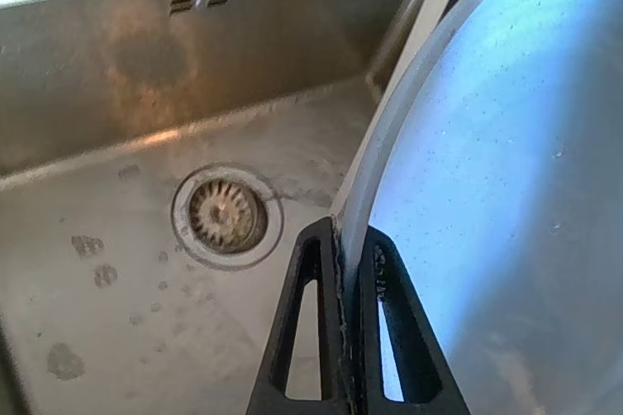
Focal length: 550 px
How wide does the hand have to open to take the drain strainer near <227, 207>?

Approx. 11.8 centimetres

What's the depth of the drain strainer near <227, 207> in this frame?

Approx. 58.7 centimetres

